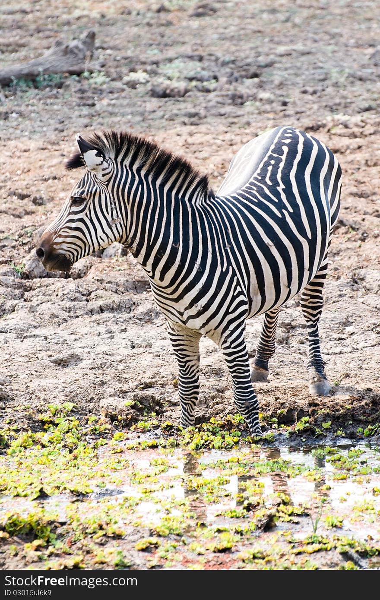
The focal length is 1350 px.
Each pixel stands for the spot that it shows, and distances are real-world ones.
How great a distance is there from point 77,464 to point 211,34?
85.7 feet

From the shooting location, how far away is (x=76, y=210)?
9633 mm

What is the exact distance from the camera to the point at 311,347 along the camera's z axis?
1366cm

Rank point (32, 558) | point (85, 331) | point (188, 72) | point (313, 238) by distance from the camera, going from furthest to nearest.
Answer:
point (188, 72)
point (85, 331)
point (313, 238)
point (32, 558)

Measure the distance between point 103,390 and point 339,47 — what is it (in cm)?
2198

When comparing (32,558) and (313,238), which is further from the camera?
(313,238)

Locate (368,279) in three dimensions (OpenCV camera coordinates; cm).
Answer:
(229, -27, 1741)

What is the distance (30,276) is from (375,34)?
67.9ft

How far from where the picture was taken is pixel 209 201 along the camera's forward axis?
35.3 ft

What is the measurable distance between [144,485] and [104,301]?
6.77 m

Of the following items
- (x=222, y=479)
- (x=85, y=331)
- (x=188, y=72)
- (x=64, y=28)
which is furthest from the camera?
(x=64, y=28)

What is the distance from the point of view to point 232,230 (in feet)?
35.5

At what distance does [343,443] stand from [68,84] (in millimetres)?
18986

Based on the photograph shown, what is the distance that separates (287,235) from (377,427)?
1887 millimetres

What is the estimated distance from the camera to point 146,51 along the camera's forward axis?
33250 millimetres

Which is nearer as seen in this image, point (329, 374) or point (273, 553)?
point (273, 553)

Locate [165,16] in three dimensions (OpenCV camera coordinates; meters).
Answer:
(-0.70, -8.12, 38.78)

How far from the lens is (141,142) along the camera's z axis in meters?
9.89

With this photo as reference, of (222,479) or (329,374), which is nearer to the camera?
(222,479)

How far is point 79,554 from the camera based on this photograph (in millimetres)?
7824

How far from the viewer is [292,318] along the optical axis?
52.4 feet

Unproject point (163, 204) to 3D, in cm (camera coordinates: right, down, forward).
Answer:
(-19, -71, 1005)

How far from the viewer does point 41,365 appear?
46.2 feet
